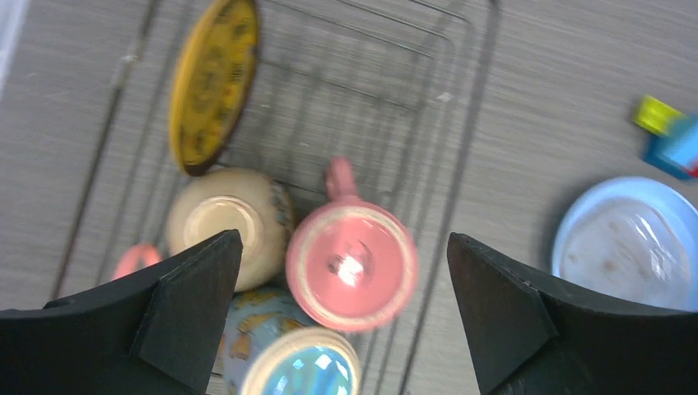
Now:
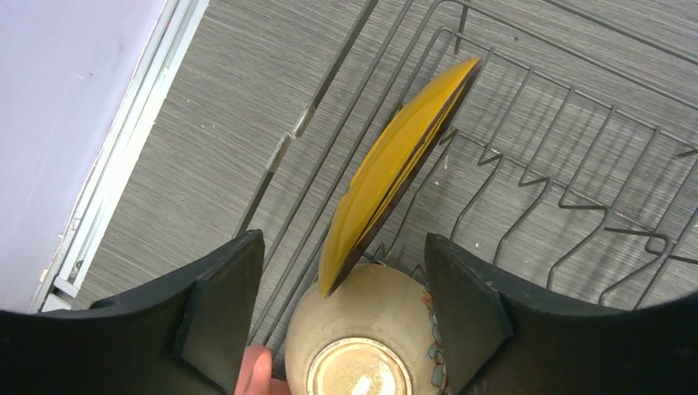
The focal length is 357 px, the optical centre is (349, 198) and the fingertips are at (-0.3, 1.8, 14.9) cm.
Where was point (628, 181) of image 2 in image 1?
[392, 82]
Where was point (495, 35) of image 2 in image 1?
out of view
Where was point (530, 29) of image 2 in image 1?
out of view
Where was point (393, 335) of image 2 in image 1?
[245, 194]
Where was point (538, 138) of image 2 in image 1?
[327, 62]
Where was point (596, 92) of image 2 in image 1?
[356, 26]
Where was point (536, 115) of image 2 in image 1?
[321, 46]
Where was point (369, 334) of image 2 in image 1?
[227, 194]
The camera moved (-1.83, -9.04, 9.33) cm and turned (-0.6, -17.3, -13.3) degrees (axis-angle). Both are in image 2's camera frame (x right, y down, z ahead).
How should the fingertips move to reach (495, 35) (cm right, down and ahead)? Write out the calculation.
Match in image 1: out of view, so can't triangulate
Depth: about 26.9 cm
Right of the camera: about 11.2 cm
Down from the camera: about -12.4 cm
From the fingertips = (right, down, depth) - fingertips = (11.2, -12.4, 26.9) - (-0.3, 1.8, 14.9) = (11.5, -14.2, 12.0) cm
Is that point where the fingertips would close? no
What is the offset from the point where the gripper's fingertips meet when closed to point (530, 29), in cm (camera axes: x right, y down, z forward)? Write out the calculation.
Match in image 1: out of view, so can't triangulate
Depth: about 24.0 cm
Right of the camera: about 12.4 cm
Down from the camera: about -11.5 cm
From the fingertips = (right, down, depth) - fingertips = (12.4, -11.5, 24.0) - (-0.3, 1.8, 14.9) = (12.7, -13.3, 9.1) cm
Is that point where the fingertips would close? no
